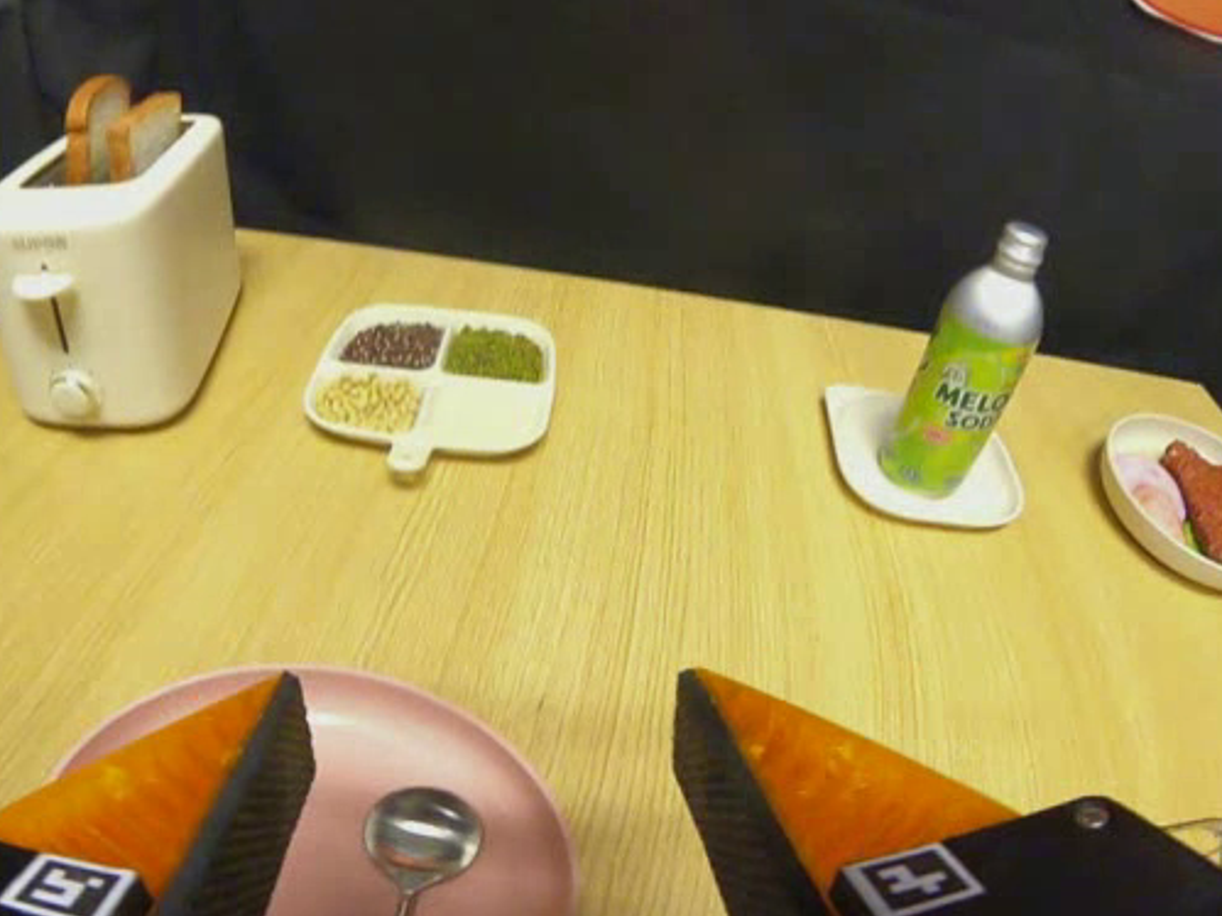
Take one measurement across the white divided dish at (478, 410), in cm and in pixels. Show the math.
Physical span ≈ 17.1 cm
Edge pixels: (308, 379), (552, 405)
Apparent span = √((552 − 308)² + (405 − 379)²) = 245 px
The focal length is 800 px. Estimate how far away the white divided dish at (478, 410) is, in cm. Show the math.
Depth = focal length × physical span ÷ apparent span = 800 × 17.1 ÷ 245 = 55.8 cm
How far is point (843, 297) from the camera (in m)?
0.733
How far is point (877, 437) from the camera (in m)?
0.515
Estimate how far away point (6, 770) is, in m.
0.266
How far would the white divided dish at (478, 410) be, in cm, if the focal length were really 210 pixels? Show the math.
Depth = focal length × physical span ÷ apparent span = 210 × 17.1 ÷ 245 = 14.7 cm
